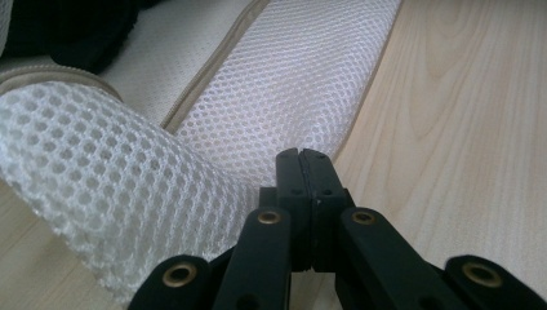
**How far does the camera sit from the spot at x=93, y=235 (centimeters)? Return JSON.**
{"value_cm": 6.8}

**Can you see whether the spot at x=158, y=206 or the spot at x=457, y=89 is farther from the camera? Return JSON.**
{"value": "spot at x=457, y=89"}

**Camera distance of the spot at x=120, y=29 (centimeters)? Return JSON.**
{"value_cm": 15.8}

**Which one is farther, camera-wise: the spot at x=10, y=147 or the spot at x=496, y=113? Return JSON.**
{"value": "spot at x=496, y=113"}

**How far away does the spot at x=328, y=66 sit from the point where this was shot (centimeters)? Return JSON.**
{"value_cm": 14.9}

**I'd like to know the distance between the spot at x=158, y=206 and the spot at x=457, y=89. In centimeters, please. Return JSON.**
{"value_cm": 15.3}

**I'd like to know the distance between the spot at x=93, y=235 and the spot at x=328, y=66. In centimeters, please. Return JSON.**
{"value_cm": 12.8}

